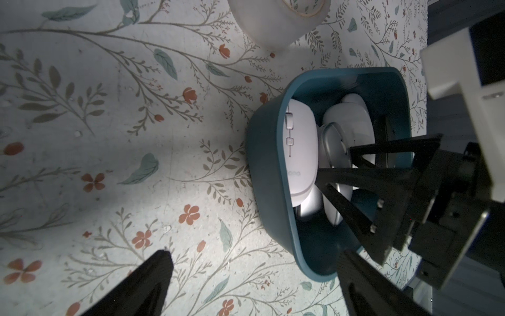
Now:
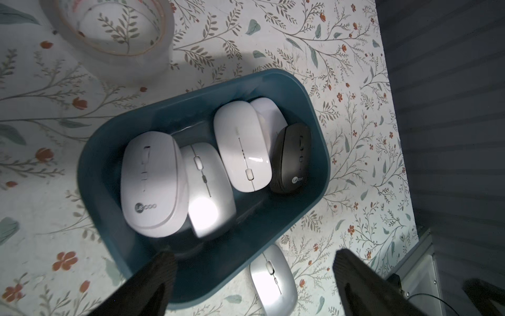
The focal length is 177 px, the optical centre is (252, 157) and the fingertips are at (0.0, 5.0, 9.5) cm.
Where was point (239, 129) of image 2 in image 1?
[355, 123]
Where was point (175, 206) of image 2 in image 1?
[313, 180]
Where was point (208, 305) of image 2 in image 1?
[288, 287]
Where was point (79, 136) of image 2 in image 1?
[219, 85]
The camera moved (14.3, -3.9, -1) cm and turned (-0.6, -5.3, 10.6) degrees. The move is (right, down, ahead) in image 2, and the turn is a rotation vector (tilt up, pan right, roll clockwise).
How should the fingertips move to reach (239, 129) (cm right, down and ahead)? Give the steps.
Same point in image 1: (355, 123)
Lens distortion: small
Corrected for the turn = (355, 123) rotated by (0.6, 5.3, -10.6) degrees = (370, 98)
Disparity in x = 370 - 239 = 131 px
Pixels from centre = 370 - 252 = 118 px
Depth = (focal length · move right - pixels from centre · move ahead) / disparity = (177 · 14.3 - 118 · (-1)) / 131 = (2531.1 - (-118)) / 131 = 2649.1 / 131 = 20.2 cm
Right of the camera ≈ -1.4 cm
Down from the camera ≈ -3.0 cm
From the fingertips = (right, down, depth) - fingertips = (-1.4, -3.0, 20.2) - (0.0, 5.0, 9.5) = (-1.4, -8.0, 10.7) cm
Between the fingers? no
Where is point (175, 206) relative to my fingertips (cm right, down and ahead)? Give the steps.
Same point in image 1: (313, 180)
Lens distortion: small
Corrected for the turn = (313, 180) rotated by (0.6, 5.3, -10.6) degrees = (335, 165)
Disparity in x = 335 - 175 = 160 px
Pixels from centre = 335 - 252 = 83 px
Depth = (focal length · move right - pixels from centre · move ahead) / disparity = (177 · 14.3 - 83 · (-1)) / 160 = (2531.1 - (-83)) / 160 = 2614.1 / 160 = 16.3 cm
Right of the camera ≈ -7.0 cm
Down from the camera ≈ 4.2 cm
From the fingertips = (right, down, depth) - fingertips = (-7.0, 4.2, 16.3) - (0.0, 5.0, 9.5) = (-7.0, -0.8, 6.8) cm
Between the fingers? no
